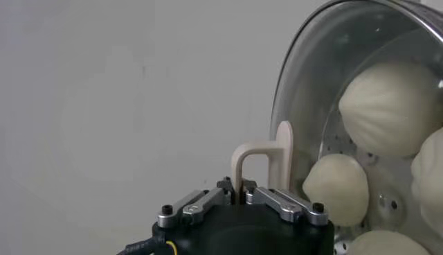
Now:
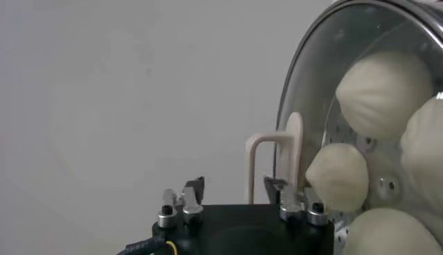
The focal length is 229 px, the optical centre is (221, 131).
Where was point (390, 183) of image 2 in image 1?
[393, 201]
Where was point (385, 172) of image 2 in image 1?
[387, 190]
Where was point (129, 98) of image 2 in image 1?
[123, 95]
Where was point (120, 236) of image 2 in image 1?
[112, 236]
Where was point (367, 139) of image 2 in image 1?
[369, 153]
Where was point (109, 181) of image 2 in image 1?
[101, 180]
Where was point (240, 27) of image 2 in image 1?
[240, 24]
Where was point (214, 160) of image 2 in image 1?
[209, 161]
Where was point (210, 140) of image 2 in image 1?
[206, 140]
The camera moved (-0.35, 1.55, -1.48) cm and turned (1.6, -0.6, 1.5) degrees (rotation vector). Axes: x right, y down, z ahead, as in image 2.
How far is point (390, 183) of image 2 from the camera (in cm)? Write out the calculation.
Same point in image 1: (393, 201)
Lens distortion: small
Without the rotation = (393, 201) rotated by (-1.6, 0.6, -1.5) degrees = (400, 204)
Parallax in y = 204 - 183 = 21 px
Pixels from centre = 204 - 131 = 73 px
Depth = (focal length * move down - pixels from centre * move ahead) / parallax = (229 * 1.55 - 73 * (-1.48)) / 21 = (354.95 - (-108.04)) / 21 = 462.99 / 21 = 22.0 cm
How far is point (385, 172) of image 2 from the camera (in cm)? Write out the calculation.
Same point in image 1: (387, 190)
Lens distortion: small
Without the rotation = (387, 190) rotated by (-1.6, 0.6, -1.5) degrees = (394, 193)
Parallax in y = 193 - 172 = 21 px
Pixels from centre = 193 - 131 = 62 px
Depth = (focal length * move down - pixels from centre * move ahead) / parallax = (229 * 1.55 - 62 * (-1.48)) / 21 = (354.95 - (-91.76)) / 21 = 446.71 / 21 = 21.3 cm
